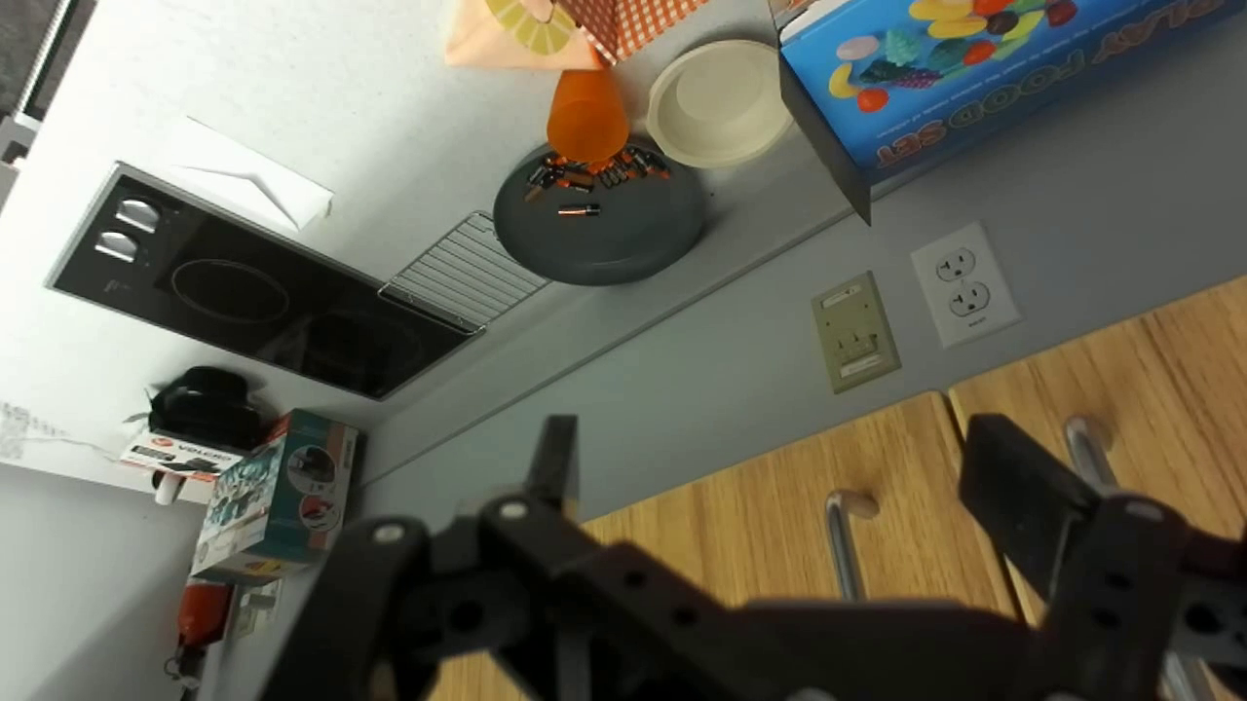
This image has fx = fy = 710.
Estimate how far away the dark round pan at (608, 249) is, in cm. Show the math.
True span ≈ 25.8 cm
Edges: (494, 208), (702, 229)
Span in pixels = √((702 − 494)² + (229 − 208)²) = 209 px
Depth = focal length × true span ÷ span in pixels = 710 × 25.8 ÷ 209 = 87.6 cm
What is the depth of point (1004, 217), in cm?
65.8
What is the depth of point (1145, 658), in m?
0.078
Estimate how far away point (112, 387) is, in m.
1.188
